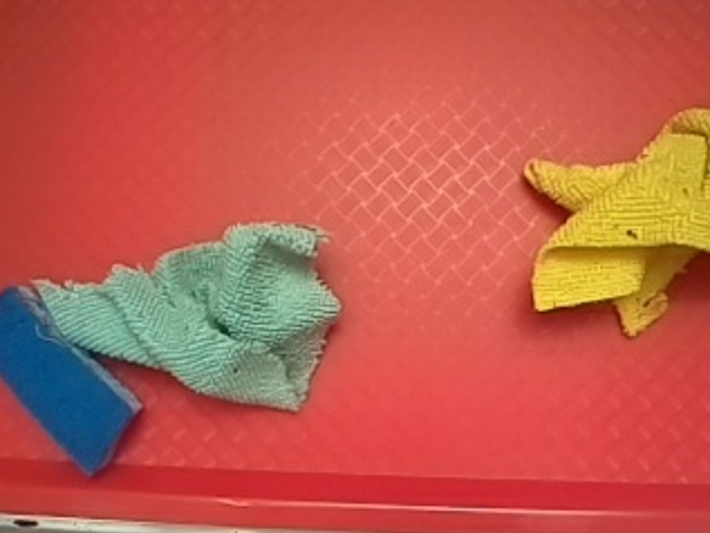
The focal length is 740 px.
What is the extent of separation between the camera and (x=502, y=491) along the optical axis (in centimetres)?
26.8

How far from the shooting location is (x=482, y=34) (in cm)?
30.0

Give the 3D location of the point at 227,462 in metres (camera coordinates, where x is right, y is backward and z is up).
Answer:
(-0.049, -0.280, -0.075)

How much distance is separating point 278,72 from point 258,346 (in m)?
0.112

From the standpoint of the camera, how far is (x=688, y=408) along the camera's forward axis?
0.898 feet

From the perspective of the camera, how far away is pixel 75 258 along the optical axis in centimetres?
29.6

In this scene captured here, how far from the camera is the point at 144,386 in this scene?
0.285 metres

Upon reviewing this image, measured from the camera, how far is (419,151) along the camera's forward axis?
29.4 centimetres

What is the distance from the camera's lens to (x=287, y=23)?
0.306m

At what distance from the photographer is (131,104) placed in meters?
0.304

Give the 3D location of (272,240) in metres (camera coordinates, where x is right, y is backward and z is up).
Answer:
(-0.029, -0.262, 0.009)

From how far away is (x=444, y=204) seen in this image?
0.290 m

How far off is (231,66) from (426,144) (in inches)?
3.34

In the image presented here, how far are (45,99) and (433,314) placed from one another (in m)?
0.180

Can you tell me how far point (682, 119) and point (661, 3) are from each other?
0.063 metres

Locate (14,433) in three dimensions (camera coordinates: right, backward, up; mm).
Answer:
(-134, -287, -65)

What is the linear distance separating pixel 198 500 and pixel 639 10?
25.8 centimetres

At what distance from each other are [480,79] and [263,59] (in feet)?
0.286
